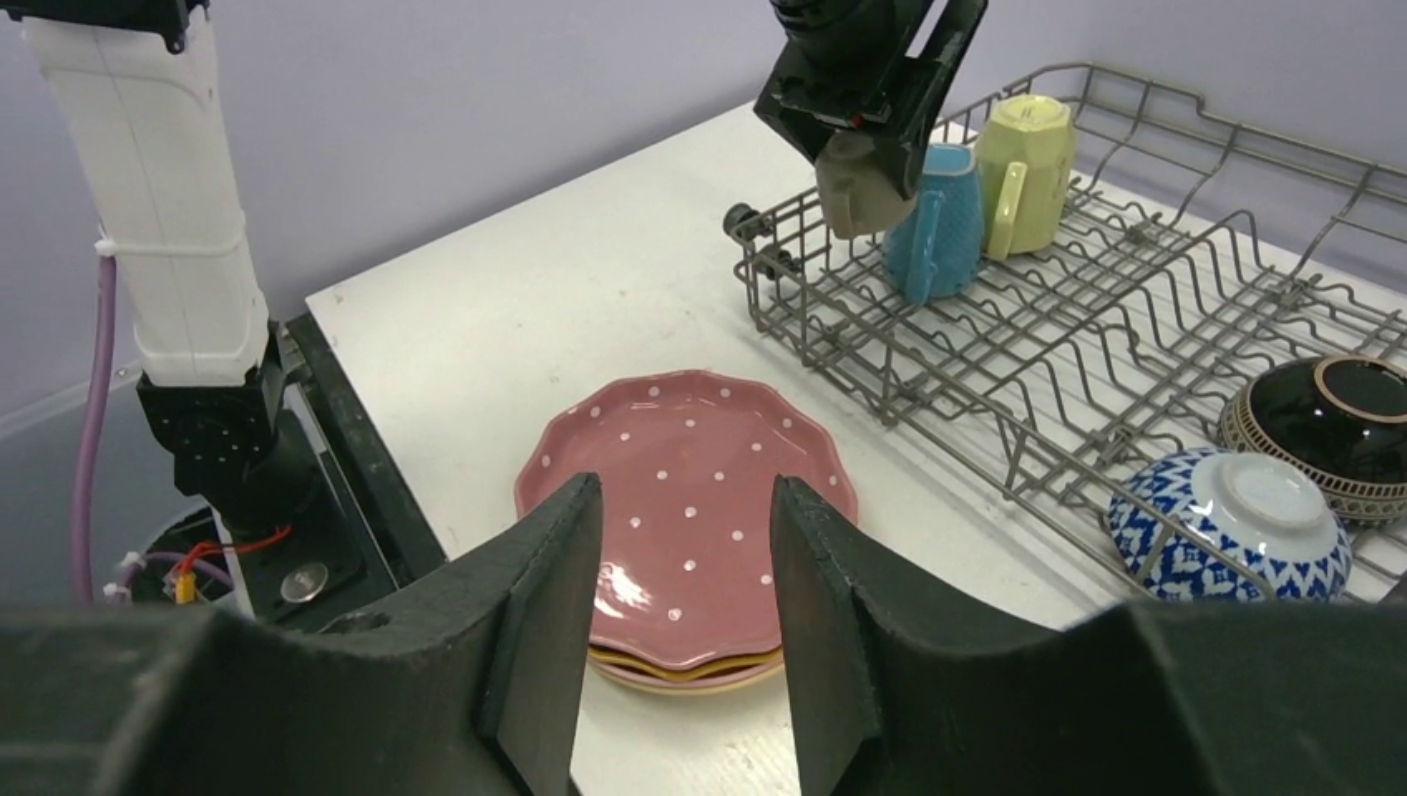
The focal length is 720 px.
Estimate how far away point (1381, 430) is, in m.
0.396
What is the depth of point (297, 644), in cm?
4.0
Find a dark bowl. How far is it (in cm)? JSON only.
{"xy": [1316, 413], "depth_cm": 41.4}
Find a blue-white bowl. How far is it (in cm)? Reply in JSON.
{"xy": [1243, 501], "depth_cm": 36.5}
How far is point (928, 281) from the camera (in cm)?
55.5
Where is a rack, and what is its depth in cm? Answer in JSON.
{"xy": [1062, 373], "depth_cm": 53.7}
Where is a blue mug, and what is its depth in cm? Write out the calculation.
Location: (934, 239)
Edges: (934, 145), (934, 297)
Apparent size = 297 - 145 = 152 px
Physical size ~ 11.9 cm
Distance = focal length * physical size / apparent size = 720 * 11.9 / 152 = 56.4 cm
